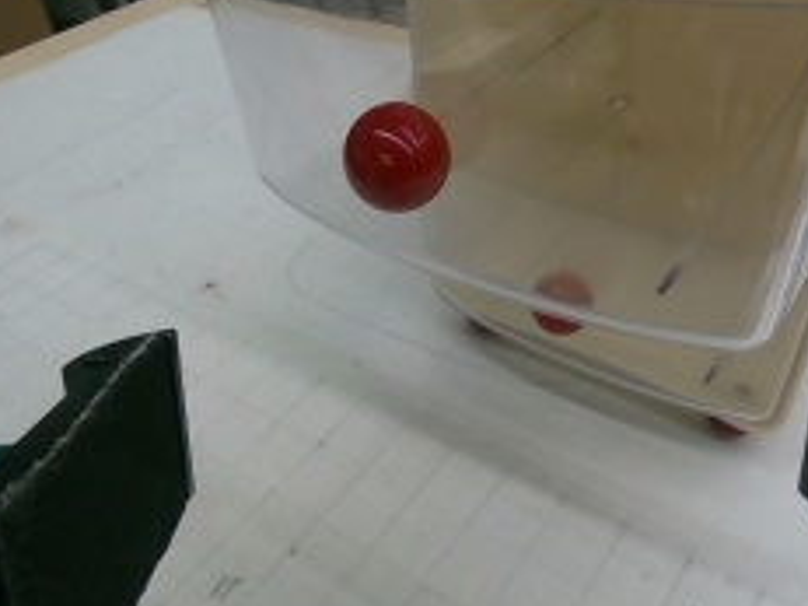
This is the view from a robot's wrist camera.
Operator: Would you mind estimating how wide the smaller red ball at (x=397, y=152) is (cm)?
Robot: roughly 1.6 cm
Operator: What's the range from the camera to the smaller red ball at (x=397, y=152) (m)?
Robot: The camera is 0.119 m from the smaller red ball at (x=397, y=152).
